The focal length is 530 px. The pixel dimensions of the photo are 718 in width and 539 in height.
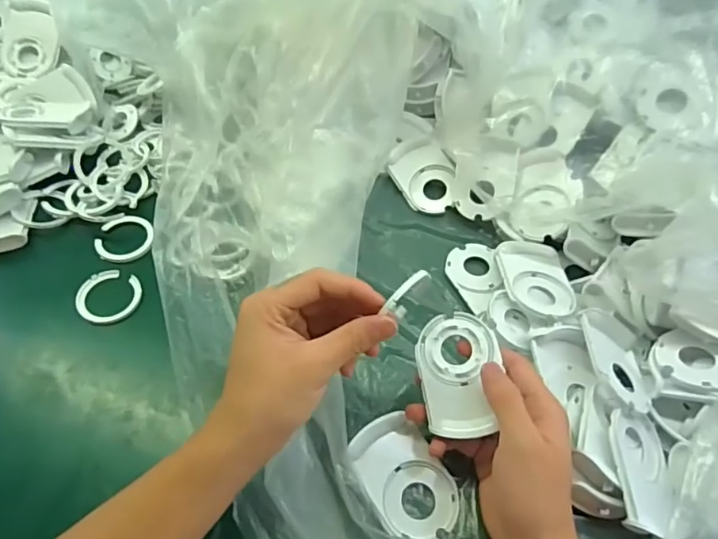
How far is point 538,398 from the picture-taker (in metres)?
0.348

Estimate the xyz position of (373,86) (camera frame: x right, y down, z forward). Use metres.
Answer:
(0.013, -0.160, 0.465)

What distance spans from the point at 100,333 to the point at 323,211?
20.9 cm

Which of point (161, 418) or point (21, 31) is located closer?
point (161, 418)

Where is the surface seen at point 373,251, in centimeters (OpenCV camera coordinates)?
(1.3, -1.6, 48.2)

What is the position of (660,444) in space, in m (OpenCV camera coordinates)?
(0.217, 0.126, 0.383)

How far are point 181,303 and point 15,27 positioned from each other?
408mm

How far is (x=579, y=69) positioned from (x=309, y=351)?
0.398m

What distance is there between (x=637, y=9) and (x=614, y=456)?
1.397 ft

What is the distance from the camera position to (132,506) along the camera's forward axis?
0.287 meters

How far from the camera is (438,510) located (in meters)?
0.361

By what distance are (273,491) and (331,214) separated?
0.224 metres

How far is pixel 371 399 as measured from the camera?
408 millimetres

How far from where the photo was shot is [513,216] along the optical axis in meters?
0.498

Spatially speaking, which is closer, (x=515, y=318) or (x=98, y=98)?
(x=515, y=318)

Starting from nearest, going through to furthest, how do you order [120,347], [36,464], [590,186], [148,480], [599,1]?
1. [148,480]
2. [36,464]
3. [120,347]
4. [590,186]
5. [599,1]

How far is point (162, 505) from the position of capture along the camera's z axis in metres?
0.292

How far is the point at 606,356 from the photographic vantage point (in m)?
0.397

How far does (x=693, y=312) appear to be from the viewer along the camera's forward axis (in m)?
0.389

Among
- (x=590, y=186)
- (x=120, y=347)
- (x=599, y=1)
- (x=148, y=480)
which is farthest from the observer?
(x=599, y=1)

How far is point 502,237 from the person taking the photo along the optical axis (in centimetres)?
49.7

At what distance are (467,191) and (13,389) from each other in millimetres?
418

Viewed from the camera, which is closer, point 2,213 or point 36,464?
point 36,464
